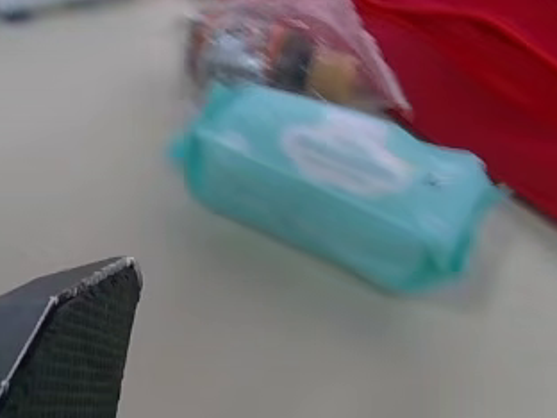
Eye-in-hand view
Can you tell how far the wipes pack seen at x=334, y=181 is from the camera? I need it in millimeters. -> 202 millimeters
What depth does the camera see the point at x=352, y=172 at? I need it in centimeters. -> 20.4 centimeters
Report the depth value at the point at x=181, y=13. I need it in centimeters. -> 30.5 centimeters
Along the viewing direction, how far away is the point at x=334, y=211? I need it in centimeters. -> 19.7 centimeters
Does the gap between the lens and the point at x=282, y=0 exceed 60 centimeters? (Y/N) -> N
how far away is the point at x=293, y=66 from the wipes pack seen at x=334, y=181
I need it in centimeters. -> 7.0 centimeters
